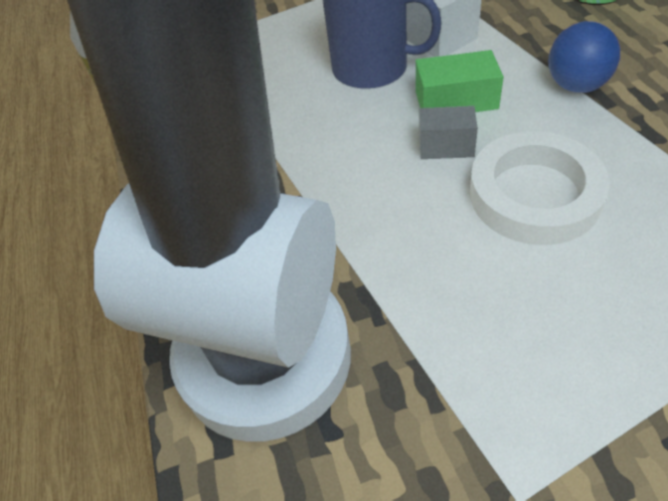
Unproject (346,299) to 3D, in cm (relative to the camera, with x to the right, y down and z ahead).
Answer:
(1.0, 3.9, 45.1)

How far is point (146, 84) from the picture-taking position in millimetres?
225

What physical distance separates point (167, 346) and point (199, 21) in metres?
0.288

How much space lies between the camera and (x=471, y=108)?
0.520 meters

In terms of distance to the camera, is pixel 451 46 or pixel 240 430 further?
pixel 451 46

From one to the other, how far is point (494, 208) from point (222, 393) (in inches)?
9.95

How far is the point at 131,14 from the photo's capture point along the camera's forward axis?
0.208 metres

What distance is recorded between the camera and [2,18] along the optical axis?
7.262 ft

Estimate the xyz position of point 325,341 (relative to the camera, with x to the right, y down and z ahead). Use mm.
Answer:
(-5, 62, 390)

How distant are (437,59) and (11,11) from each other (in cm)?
224.6

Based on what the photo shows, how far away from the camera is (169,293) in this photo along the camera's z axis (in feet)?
0.967

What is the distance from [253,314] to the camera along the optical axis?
28.2 centimetres

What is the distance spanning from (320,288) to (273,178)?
85 millimetres

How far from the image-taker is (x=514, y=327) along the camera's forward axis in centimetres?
41.7

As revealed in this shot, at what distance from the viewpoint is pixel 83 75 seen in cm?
192.5

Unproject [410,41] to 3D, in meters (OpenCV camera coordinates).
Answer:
(0.088, -0.241, 0.656)

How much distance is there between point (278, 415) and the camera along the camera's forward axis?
364 millimetres

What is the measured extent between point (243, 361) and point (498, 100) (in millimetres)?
371

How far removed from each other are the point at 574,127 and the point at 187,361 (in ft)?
1.346

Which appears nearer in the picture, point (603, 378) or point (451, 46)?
point (603, 378)
